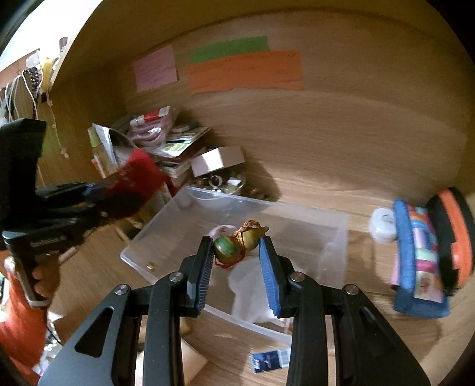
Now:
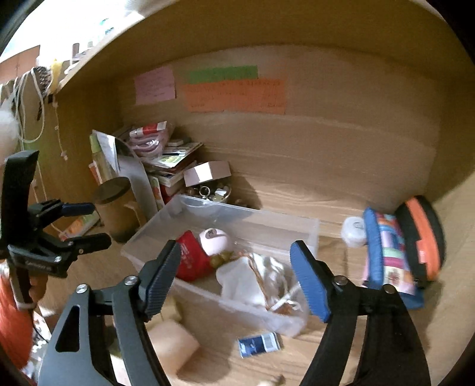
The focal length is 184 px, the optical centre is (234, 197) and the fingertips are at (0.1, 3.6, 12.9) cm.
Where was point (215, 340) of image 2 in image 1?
[227, 354]
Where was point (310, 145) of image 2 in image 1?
[332, 125]
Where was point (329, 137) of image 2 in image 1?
[353, 116]
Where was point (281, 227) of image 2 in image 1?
[304, 221]
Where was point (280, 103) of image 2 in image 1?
[296, 76]
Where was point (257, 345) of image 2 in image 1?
[272, 360]
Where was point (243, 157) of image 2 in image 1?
[258, 141]
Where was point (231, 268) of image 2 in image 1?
[246, 272]
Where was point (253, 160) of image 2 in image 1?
[269, 144]
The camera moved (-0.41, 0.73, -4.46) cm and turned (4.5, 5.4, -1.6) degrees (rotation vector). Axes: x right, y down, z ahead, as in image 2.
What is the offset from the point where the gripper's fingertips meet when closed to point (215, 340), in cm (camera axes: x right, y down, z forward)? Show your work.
Match in image 1: (227, 354)
Lens distortion: too large to triangulate
Estimated depth ≈ 18.3 cm
Right of the camera ≈ -2.4 cm
Down from the camera ≈ 18.4 cm
Offset = (right, down, depth) - fingertips = (-2.4, 18.4, 18.3) - (0.1, 3.6, 12.9) = (-2.5, 14.8, 5.4) cm
Would closing now pinch that exact spot? no
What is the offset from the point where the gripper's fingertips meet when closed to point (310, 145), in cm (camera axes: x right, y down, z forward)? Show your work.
Match in image 1: (332, 125)
Lens distortion: too large to triangulate
Estimated depth ≈ 29.7 cm
Right of the camera ≈ 13.4 cm
Down from the camera ≈ -9.3 cm
Offset = (right, down, depth) - fingertips = (13.4, -9.3, 29.7) - (0.1, 3.6, 12.9) = (13.3, -12.9, 16.8) cm
Would closing now pinch that exact spot? no
